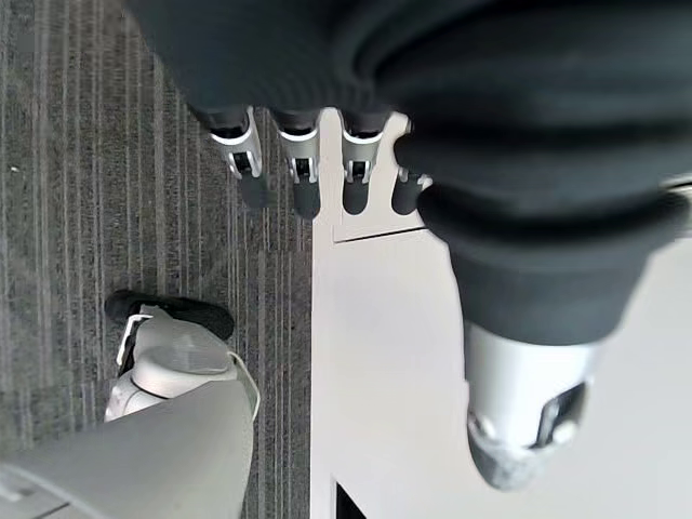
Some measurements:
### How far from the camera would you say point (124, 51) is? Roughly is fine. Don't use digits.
Five hundred twenty millimetres.

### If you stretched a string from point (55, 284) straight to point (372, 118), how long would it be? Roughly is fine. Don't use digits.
Five hundred eighty-six millimetres.

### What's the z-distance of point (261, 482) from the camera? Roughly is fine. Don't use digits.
Six hundred fifteen millimetres.

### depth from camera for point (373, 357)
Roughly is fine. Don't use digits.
Four hundred fifty-six millimetres.

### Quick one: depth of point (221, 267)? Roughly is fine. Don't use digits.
Five hundred eighty-one millimetres.

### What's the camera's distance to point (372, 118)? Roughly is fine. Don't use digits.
One hundred eleven millimetres.

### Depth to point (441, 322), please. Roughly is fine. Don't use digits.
Three hundred thirty-nine millimetres.

